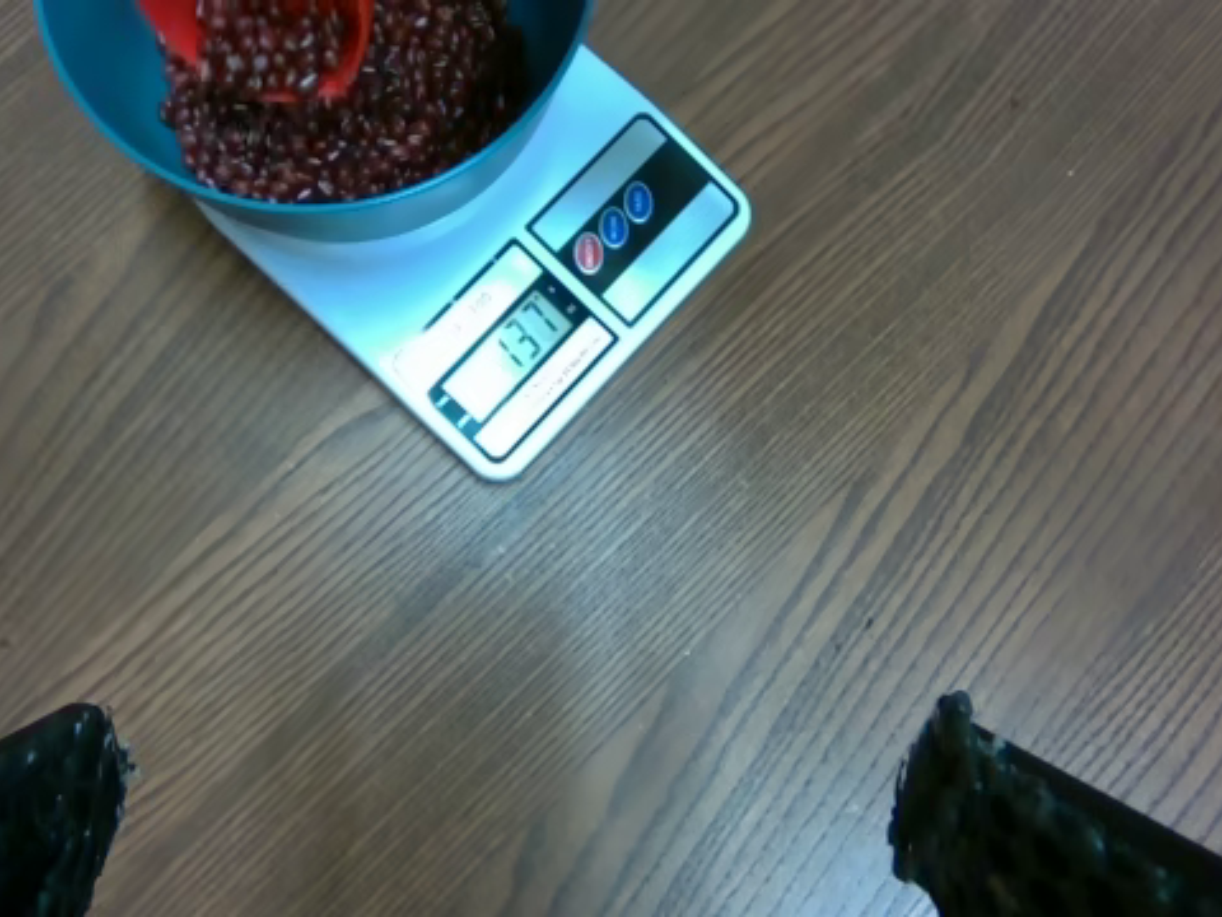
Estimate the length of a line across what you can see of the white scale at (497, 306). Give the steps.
Physical size ≈ 15.0 cm
Edge pixels: (352, 352), (615, 75)
Size in the image = √((615 - 352)² + (352 - 75)²) = 382 px
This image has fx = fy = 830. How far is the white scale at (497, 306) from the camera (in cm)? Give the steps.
Distance = focal length × physical size / size in the image = 830 × 15.0 / 382 = 32.6 cm
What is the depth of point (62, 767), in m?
0.084
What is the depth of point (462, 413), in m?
0.308
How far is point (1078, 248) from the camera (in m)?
0.342
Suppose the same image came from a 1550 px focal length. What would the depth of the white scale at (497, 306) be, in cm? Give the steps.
Distance = focal length × physical size / size in the image = 1550 × 15.0 / 382 = 60.9 cm
